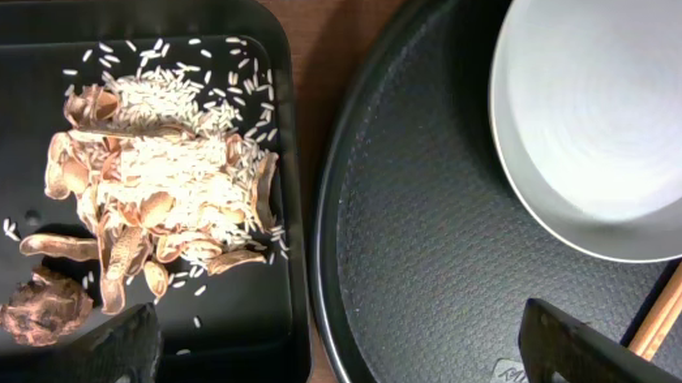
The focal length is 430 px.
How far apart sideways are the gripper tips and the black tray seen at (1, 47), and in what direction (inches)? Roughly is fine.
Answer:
6 inches left.
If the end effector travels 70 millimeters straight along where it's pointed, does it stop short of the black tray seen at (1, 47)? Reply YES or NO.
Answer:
YES.
